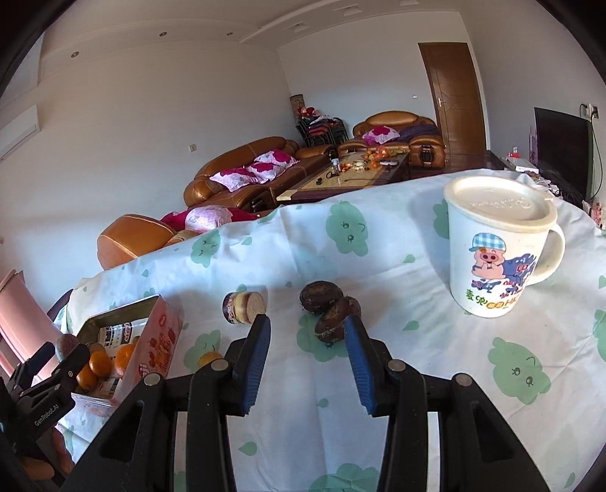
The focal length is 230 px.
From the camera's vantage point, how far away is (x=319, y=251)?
0.252 m

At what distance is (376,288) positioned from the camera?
0.733 feet

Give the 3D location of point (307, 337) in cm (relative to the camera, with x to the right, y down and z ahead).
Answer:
(0.1, 6.8, 19.8)

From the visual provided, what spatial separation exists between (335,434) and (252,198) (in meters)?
2.142

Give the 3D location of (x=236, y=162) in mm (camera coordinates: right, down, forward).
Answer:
(-869, -1233, 2646)

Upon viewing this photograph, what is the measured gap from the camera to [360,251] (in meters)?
0.249

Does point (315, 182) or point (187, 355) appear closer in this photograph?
point (187, 355)

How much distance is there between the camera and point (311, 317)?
216 millimetres

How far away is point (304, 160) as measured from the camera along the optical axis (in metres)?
3.009

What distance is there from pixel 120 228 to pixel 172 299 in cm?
122.3

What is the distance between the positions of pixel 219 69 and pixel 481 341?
3.973 metres

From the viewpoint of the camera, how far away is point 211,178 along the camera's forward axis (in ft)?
7.680

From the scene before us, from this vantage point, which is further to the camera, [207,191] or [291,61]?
[291,61]

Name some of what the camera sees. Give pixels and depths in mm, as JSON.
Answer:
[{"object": "dark fruits", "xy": [325, 305], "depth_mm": 201}]

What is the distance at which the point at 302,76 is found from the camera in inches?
135.42

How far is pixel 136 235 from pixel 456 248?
1.379 metres

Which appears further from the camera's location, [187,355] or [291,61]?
[291,61]

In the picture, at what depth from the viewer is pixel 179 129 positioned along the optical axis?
219.7 cm
